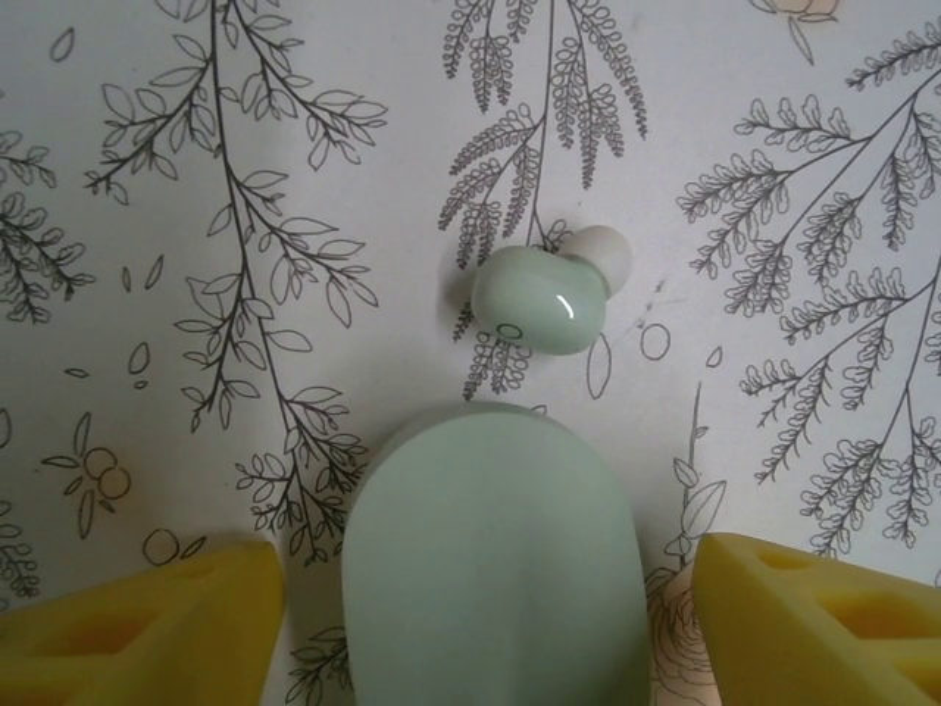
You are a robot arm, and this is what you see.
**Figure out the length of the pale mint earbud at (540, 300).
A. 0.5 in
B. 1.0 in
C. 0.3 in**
B.

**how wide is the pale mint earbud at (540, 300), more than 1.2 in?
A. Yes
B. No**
B.

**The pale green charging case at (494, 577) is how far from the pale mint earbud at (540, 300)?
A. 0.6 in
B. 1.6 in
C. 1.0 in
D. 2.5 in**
B.

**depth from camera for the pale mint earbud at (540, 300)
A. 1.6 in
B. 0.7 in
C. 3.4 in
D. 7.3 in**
C.

